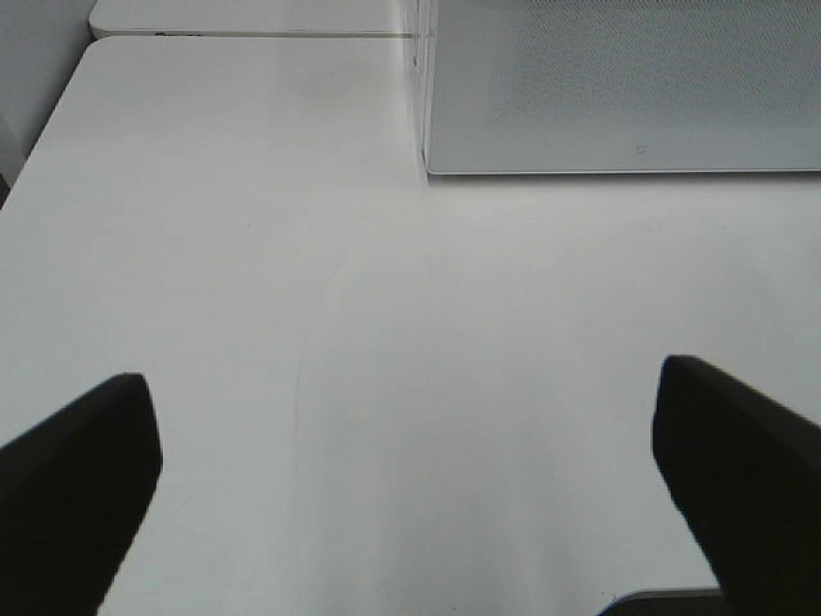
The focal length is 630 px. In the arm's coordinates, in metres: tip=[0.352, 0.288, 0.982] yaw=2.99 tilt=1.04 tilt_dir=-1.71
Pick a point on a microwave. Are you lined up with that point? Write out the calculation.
Microwave: at (534, 86)
Spot straight below the gripper: below the image
Gap right in the image ~ 0.093 m
Gap up in the image ~ 0.346 m
Image right, in the arm's axes = (cos(yaw), sin(yaw)) = (cos(2.99), sin(2.99)) = (-0.989, 0.151)
Image up, in the arm's axes = (-sin(yaw), cos(yaw)) = (-0.151, -0.989)
Move = gap right * image right + gap up * image up = 0.093 * (-0.989, 0.151) + 0.346 * (-0.151, -0.989) = (-0.144, -0.328) m
Goal = tip + move = (0.352, 0.288) + (-0.144, -0.328) = (0.208, -0.040) m
Distance to move = sqrt((-0.144)**2 + (-0.328)**2) = 0.358 m
Lined up (within 0.02 m)? 0.358 >= 0.02, so no
